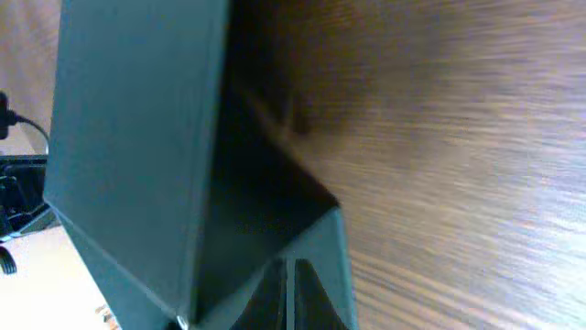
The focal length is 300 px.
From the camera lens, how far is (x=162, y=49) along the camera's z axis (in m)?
0.12

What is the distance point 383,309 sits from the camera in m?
0.15

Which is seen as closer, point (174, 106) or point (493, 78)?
point (493, 78)

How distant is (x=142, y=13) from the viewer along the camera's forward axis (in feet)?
0.42

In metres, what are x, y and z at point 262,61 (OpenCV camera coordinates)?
(-0.013, -0.048, 0.140)

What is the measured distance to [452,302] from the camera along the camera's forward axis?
0.12m

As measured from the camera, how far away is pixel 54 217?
0.829 feet

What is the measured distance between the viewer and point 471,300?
0.390 ft

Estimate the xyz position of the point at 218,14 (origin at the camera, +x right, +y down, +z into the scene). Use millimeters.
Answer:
(-24, -49, 97)

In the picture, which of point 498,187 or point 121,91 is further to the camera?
point 121,91

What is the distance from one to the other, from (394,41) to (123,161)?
120mm

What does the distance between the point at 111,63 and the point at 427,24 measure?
0.467 ft

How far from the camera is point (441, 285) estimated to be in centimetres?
12.5

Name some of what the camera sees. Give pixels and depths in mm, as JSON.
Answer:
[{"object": "lid", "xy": [137, 137], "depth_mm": 123}]

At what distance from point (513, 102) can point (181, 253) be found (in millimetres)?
111

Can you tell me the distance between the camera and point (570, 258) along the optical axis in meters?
0.09

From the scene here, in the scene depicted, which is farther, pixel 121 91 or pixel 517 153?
pixel 121 91
